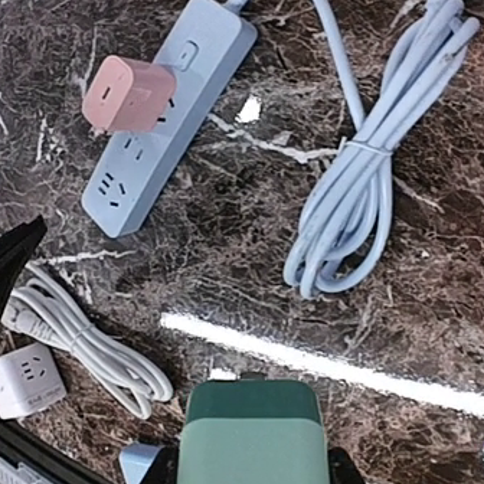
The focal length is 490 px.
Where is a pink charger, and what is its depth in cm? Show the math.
Pixel: (130, 92)
Opposite edges: (110, 131), (145, 62)
Span in the image = √((145 − 110)² + (131 − 62)²) = 77 px
True span ≈ 4.5 cm
Depth = focal length × true span / span in the image = 490 × 4.5 / 77 = 28.6 cm
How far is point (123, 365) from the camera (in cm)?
35.6
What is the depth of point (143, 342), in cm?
37.3
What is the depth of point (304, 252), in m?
0.254
